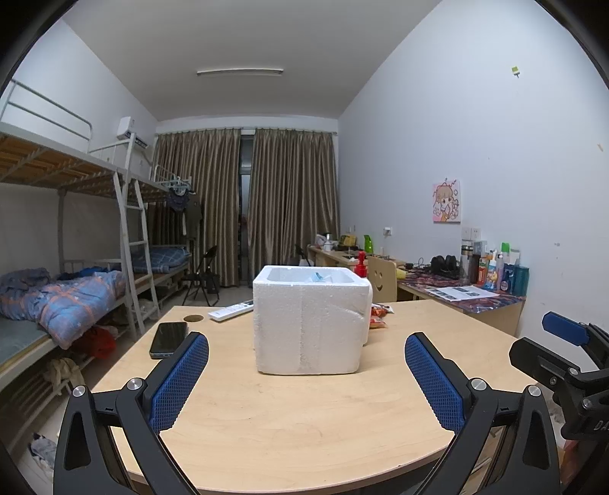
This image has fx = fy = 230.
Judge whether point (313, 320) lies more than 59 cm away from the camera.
No.
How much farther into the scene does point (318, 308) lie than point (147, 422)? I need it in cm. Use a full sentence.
Measured from the camera, point (318, 308) sits behind point (147, 422) by 30.1 cm.
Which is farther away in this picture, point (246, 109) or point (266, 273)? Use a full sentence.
Ranking point (246, 109) and point (266, 273) by depth, the farther comes out as point (246, 109).
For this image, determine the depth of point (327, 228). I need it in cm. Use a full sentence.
The estimated depth of point (327, 228) from the camera is 397.2 cm.
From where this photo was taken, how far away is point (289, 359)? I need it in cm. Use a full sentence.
Point (289, 359) appears at a camera distance of 36.1 cm.
